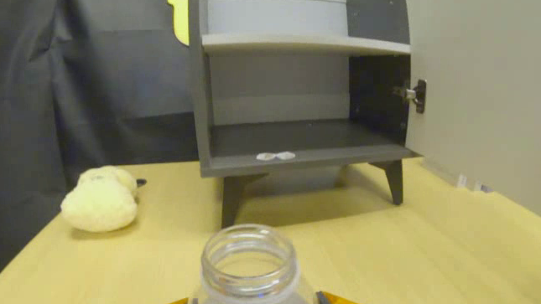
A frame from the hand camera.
(1) In terms of distance to the camera, which is greater: the open cabinet located at <294, 23> or the point at <358, 142>?
Solution: open cabinet located at <294, 23>
(2) Please tell me the depth of the point at <440, 7> as seen from the camera. Answer in mm.
Solution: 297
(3) Give the depth of the point at <182, 226> relative to the camera. Answer in mm.
Solution: 448
(4) the depth at the point at <328, 22>? Answer in mm.
Solution: 615
